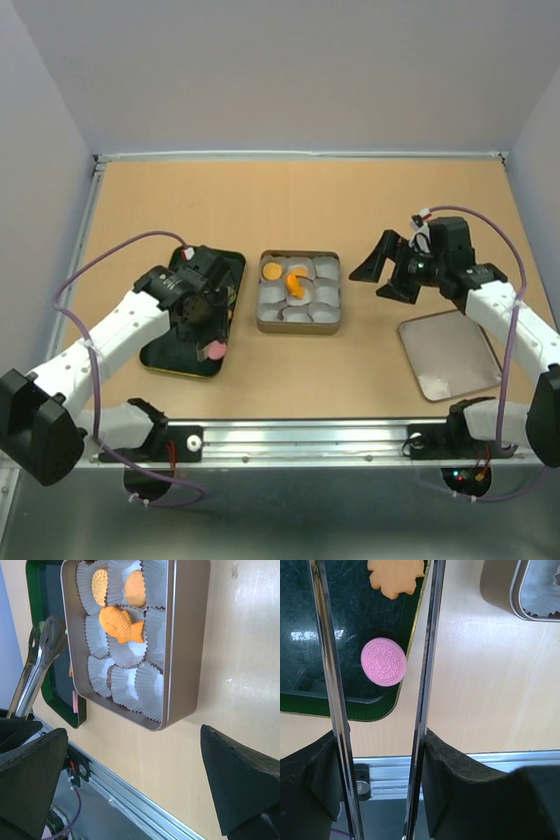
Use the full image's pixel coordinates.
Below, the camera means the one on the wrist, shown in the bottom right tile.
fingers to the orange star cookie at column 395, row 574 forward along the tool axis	9.6 centimeters
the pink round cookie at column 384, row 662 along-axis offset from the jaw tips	7.5 centimeters
